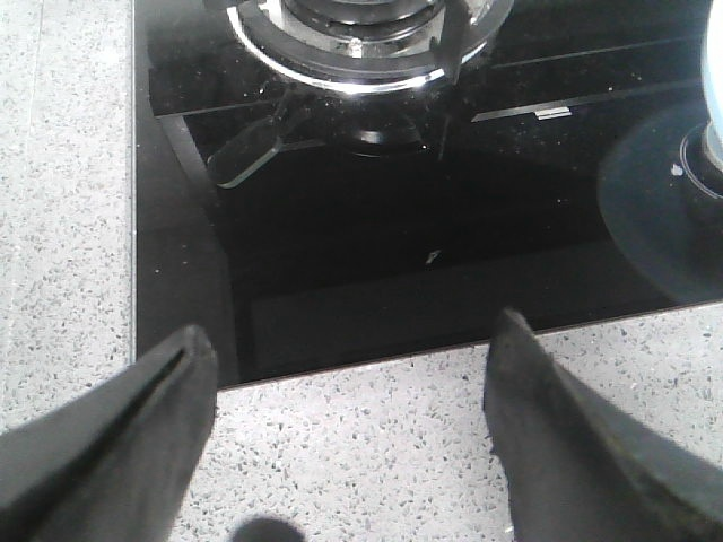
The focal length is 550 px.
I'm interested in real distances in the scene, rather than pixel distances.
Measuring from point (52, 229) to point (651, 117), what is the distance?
1.082 ft

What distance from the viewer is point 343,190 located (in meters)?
0.295

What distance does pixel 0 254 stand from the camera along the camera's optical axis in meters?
0.282

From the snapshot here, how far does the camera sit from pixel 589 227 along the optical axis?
28.4cm

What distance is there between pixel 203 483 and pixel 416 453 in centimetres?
9.0

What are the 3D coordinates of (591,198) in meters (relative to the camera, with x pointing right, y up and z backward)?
(0.120, 0.025, -0.292)

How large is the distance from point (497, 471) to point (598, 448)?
6.93 inches

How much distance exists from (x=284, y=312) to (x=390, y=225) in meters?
0.070

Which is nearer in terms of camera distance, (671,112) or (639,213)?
(639,213)

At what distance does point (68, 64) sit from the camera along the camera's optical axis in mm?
339

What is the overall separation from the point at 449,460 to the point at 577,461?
169 mm

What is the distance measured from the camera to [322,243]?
28.2cm

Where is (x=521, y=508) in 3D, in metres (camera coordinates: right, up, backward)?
(0.028, -0.046, -0.098)

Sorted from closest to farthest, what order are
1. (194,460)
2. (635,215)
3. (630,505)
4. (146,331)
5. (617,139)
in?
(630,505), (194,460), (146,331), (635,215), (617,139)

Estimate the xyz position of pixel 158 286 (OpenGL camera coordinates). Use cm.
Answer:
(-10.0, -2.0, -27.2)

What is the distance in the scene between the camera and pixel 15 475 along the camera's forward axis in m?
0.062

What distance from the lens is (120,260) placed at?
0.918ft

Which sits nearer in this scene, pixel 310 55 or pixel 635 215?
pixel 635 215

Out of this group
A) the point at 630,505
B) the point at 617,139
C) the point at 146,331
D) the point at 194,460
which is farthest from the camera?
the point at 617,139

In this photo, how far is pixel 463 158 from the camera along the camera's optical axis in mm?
304

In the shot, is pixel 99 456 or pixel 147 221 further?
pixel 147 221

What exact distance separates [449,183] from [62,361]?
208 mm

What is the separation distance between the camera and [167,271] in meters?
0.276
